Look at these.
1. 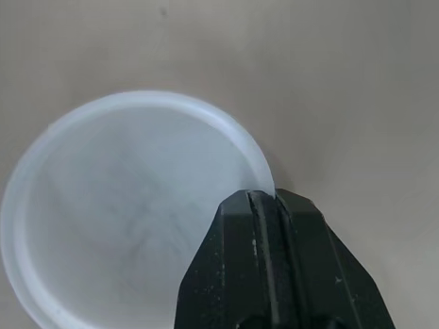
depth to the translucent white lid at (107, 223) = 0.10m
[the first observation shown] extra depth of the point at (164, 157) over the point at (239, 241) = 0.03m
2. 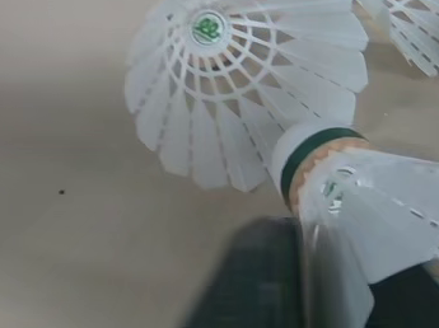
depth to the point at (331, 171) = 0.11m
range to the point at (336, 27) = 0.14m
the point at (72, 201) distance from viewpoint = 0.16m
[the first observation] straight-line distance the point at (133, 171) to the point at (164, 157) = 0.01m
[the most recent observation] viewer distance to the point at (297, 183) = 0.12m
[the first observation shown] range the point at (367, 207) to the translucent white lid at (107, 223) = 0.07m
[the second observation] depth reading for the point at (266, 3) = 0.15m
